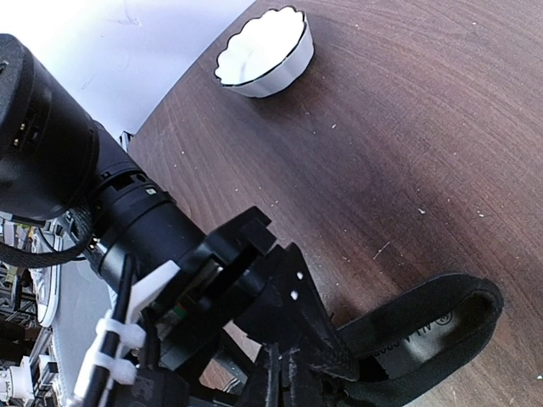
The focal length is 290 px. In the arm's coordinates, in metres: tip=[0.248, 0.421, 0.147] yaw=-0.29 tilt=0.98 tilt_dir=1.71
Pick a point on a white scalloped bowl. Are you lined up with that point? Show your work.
White scalloped bowl: pixel (265, 57)
Spot straight below the gripper: (321, 348)
Offset right in the image ≈ -0.081 m
Offset up in the image ≈ 0.343 m
Image right, in the arm's axes = (cos(yaw), sin(yaw)) = (cos(-0.29), sin(-0.29)) = (0.958, -0.286)
Image up, in the arm's axes = (-sin(yaw), cos(yaw)) = (0.286, 0.958)
Move = offset right × image right + offset up × image up = -0.081 × (0.958, -0.286) + 0.343 × (0.286, 0.958) = (0.021, 0.352) m
Goal = tip + move = (0.248, 0.421) + (0.021, 0.352) = (0.269, 0.773) m
Distance to move = √(0.021² + 0.352²) = 0.353 m
Lined up (within 0.02 m)? 0.353 ≥ 0.02, so no
